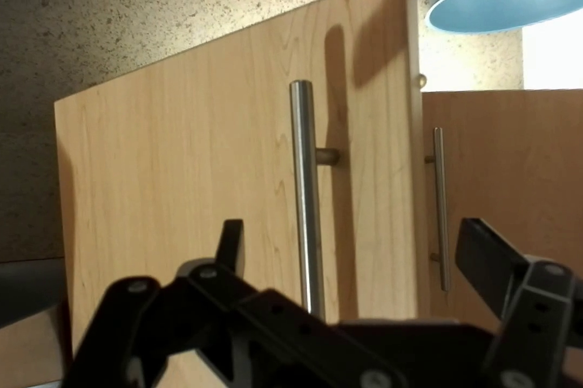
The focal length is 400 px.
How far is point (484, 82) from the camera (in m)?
0.876
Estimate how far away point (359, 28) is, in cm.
21.2
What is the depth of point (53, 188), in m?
0.730
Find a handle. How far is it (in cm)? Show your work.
Position in the image: (436, 159)
Edge pixels: (433, 132), (441, 288)
Size in pixels = sqrt((441 - 433)**2 + (288 - 132)**2) = 156 px
Actual size ~ 19.7 cm
Distance = focal length * actual size / size in pixels = 400 * 19.7 / 156 = 50.5 cm
